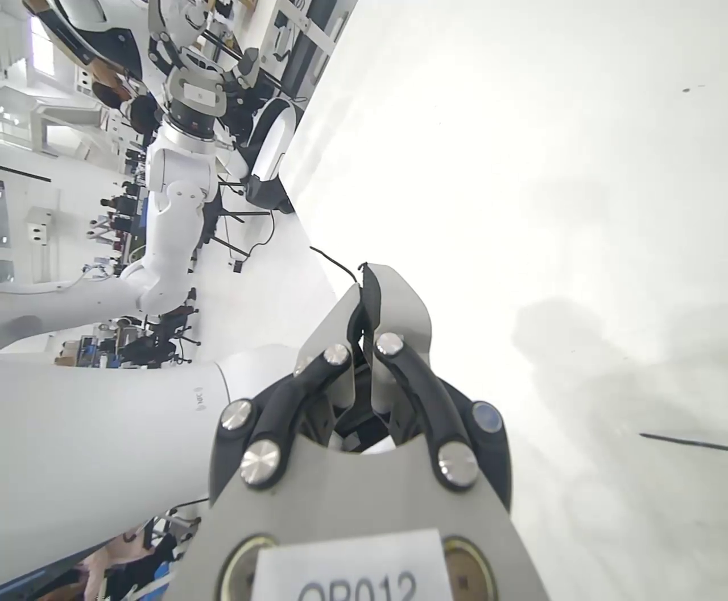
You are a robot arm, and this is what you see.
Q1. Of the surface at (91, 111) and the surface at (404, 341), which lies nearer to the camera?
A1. surface at (404, 341)

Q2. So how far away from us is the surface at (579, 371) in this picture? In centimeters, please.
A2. 19.4

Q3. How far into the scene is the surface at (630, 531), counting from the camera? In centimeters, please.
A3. 16.5

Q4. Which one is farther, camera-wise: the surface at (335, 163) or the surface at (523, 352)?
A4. surface at (335, 163)

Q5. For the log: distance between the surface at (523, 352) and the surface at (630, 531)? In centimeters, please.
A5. 12.4

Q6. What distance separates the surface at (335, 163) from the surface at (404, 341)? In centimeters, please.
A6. 44.8

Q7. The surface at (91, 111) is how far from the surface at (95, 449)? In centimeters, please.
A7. 572.5

